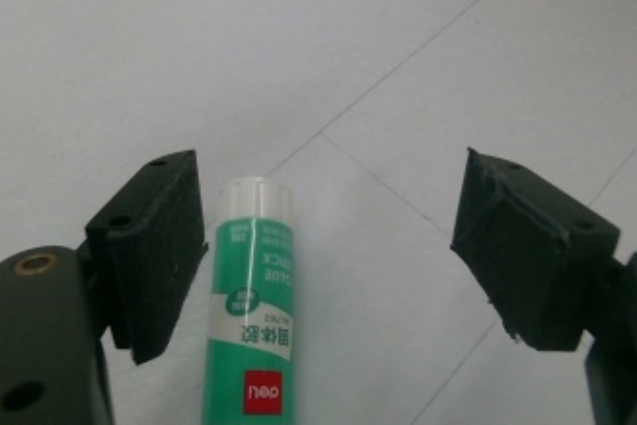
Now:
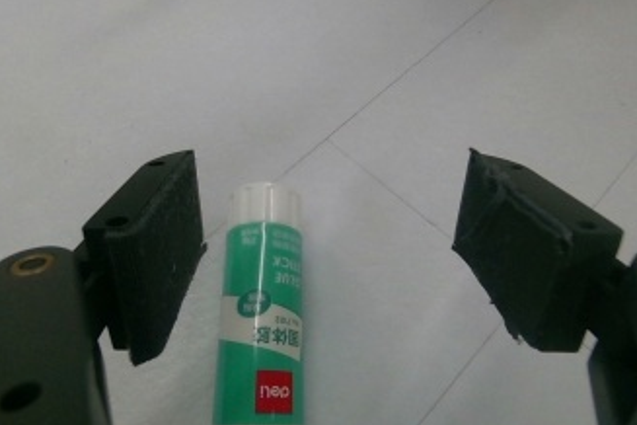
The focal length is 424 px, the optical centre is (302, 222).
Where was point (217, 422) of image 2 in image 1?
[204, 422]
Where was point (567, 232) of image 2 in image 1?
[564, 232]
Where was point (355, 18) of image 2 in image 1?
[350, 8]
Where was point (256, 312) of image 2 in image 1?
[245, 311]
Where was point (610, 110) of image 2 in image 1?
[610, 102]
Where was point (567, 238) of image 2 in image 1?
[564, 238]
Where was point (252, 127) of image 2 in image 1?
[244, 121]
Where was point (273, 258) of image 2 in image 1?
[263, 255]
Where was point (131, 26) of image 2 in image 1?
[121, 17]
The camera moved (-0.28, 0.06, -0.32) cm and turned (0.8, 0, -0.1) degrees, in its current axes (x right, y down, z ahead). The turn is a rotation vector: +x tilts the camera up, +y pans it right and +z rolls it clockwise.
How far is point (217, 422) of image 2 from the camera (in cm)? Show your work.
Same point in image 1: (204, 422)
Lens distortion: small
Without the rotation = (204, 422) rotated by (-0.8, 0, 0.1) degrees = (203, 429)
Parallax in x = 203 − 217 = -14 px
Pixels from centre = 203 − 302 = -99 px
Depth = (focal length × move right − pixels from centre × move ahead) / parallax = (424 × (-0.28) − (-99) × (-0.32)) / (-14) = (-118.72 − 31.68) / (-14) = -150.4 / (-14) = 10.7 cm
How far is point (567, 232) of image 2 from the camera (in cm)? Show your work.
Same point in image 1: (564, 232)
Lens distortion: small
Without the rotation = (564, 232) rotated by (-0.8, 0, 0.1) degrees = (564, 238)
Parallax in y = 238 − 232 = 6 px, too small to triangulate
Estimated depth ≈ 7.4 cm
